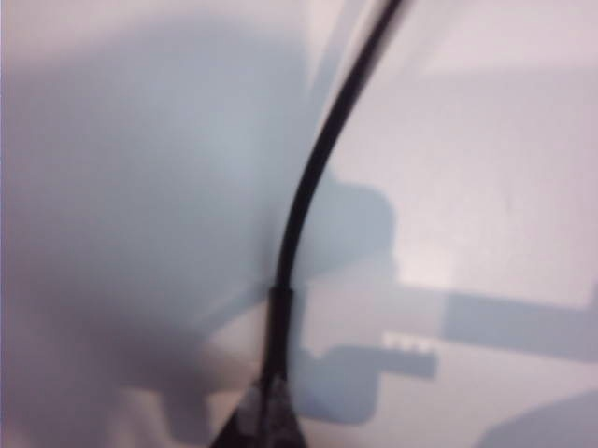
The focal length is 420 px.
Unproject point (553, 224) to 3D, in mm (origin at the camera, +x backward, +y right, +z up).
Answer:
(-92, 54, 0)

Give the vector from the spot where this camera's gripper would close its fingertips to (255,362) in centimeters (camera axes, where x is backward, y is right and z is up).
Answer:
(-1.7, -0.4, 0.0)

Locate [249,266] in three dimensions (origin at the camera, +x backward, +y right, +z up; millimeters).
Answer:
(-104, -14, -11)

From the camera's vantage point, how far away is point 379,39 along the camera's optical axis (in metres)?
0.085

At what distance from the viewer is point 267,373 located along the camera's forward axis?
110 millimetres

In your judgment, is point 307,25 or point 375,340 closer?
point 307,25

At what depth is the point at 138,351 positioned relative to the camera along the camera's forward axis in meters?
0.117

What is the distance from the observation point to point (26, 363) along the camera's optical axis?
0.123m

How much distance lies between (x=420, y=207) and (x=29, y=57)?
0.094 m

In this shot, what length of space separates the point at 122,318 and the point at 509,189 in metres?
0.101

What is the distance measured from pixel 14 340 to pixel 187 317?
0.176 feet

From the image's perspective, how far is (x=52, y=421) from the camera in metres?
0.128

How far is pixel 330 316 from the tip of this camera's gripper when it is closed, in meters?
0.023

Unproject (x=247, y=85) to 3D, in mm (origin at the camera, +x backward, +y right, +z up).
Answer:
(-91, -12, 29)

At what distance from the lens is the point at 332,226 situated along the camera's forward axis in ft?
0.324

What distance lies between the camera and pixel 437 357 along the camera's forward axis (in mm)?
105

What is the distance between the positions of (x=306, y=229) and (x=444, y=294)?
0.036 meters

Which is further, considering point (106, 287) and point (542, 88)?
point (106, 287)

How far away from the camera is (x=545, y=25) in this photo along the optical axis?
81mm

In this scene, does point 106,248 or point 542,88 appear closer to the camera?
point 542,88

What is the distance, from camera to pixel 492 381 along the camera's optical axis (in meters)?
0.105

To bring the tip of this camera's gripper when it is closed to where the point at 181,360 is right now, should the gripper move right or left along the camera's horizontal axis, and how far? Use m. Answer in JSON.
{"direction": "left", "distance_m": 0.024}

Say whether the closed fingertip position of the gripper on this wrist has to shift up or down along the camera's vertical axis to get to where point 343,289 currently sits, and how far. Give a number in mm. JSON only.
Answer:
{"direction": "up", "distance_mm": 21}

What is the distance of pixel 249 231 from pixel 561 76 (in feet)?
0.238

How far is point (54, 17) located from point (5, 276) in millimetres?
69
